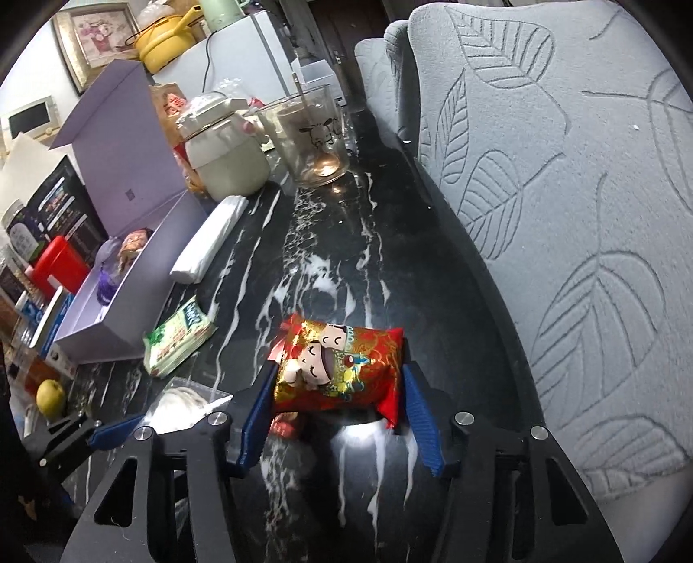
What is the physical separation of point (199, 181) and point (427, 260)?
338 millimetres

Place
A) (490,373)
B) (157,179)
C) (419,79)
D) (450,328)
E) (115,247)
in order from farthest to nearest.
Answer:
1. (115,247)
2. (157,179)
3. (419,79)
4. (450,328)
5. (490,373)

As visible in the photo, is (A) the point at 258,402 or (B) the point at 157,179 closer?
(A) the point at 258,402

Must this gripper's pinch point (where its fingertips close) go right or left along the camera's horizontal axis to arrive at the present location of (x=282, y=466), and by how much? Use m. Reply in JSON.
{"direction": "left", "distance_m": 0.031}

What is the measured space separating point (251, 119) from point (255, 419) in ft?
1.152

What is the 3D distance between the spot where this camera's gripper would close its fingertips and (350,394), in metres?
0.027

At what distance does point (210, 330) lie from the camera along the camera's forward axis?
183mm

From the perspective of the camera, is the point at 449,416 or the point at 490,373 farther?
the point at 490,373

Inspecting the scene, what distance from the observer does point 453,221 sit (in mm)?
188

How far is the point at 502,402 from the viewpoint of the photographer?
10.1 centimetres

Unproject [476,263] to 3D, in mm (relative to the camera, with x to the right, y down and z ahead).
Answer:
(88, -21, 157)

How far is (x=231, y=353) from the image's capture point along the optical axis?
6.61 inches

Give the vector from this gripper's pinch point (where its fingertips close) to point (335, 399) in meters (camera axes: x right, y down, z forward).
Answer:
(-0.004, 0.006, -0.026)

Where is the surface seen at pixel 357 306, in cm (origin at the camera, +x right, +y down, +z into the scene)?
(1.0, 0.7, 16.2)

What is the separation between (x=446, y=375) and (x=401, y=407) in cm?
2.7

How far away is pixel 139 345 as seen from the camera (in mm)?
191

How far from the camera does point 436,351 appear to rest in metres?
0.129

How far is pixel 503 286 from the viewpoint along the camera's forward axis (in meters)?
0.187

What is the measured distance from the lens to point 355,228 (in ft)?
0.696

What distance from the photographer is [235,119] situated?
25.7cm

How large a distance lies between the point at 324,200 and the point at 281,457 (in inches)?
9.06

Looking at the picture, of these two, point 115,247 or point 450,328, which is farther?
point 115,247

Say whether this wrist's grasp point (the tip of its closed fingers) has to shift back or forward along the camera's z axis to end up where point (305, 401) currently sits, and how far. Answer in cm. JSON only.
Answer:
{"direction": "back", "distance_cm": 2.7}

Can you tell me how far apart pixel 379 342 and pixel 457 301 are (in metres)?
0.063

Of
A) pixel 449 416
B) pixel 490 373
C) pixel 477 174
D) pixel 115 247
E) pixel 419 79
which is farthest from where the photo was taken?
pixel 115 247

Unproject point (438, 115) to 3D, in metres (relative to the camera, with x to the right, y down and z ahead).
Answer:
(0.107, -0.198, 0.231)

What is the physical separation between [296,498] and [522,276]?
20.0 cm
